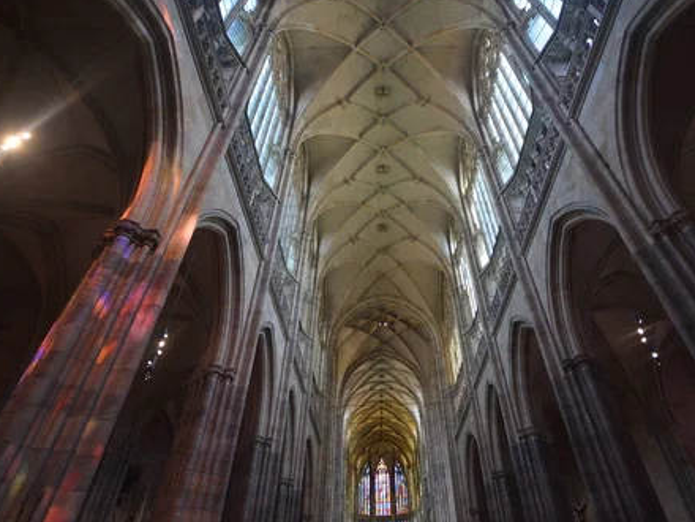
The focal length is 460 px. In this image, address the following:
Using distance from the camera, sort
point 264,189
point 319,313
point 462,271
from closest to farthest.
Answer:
point 264,189 → point 462,271 → point 319,313

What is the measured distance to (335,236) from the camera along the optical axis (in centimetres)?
2220

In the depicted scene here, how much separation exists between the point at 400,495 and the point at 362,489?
3.61m

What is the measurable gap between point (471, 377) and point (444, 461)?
8190mm

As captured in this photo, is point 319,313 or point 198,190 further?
point 319,313

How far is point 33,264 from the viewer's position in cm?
1221

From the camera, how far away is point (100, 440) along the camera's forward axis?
188 inches

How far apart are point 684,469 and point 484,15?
47.4ft

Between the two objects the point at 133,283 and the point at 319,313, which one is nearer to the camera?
the point at 133,283

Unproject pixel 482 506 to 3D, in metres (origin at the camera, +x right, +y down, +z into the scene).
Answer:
(5.47, 9.86, 17.92)

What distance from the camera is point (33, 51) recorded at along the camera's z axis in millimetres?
7614

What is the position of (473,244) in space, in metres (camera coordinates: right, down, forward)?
(4.86, -0.64, 17.10)

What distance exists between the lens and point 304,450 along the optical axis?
17095 millimetres

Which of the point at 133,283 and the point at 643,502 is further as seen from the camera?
the point at 643,502

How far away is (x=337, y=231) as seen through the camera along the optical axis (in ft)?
72.9

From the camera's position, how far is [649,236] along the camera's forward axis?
20.3 ft

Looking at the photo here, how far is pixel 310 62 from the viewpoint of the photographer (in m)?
16.3

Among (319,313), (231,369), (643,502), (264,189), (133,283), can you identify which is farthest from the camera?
(319,313)

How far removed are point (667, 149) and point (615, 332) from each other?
778 cm

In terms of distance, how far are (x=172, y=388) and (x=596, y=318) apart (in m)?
13.9

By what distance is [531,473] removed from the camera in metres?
11.5

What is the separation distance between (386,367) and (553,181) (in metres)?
24.0

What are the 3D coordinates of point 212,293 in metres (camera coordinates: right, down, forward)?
(-3.35, 0.81, 11.84)
